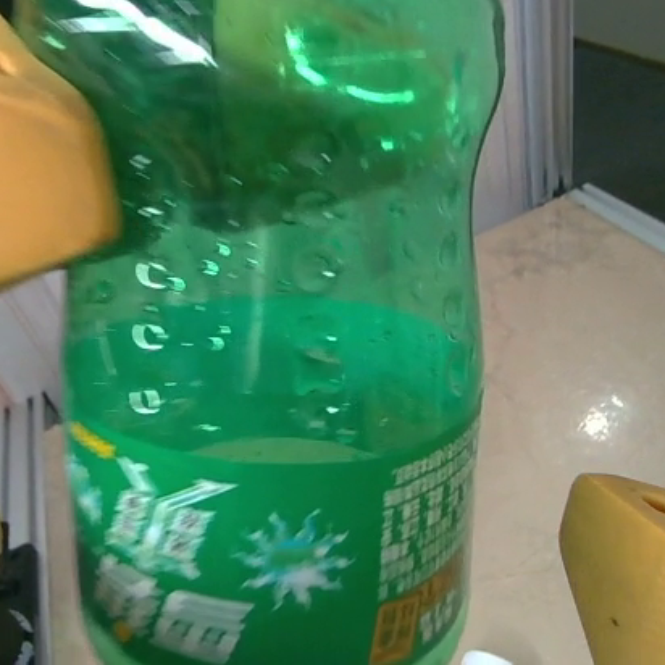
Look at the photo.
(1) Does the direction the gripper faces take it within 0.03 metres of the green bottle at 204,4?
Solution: No.
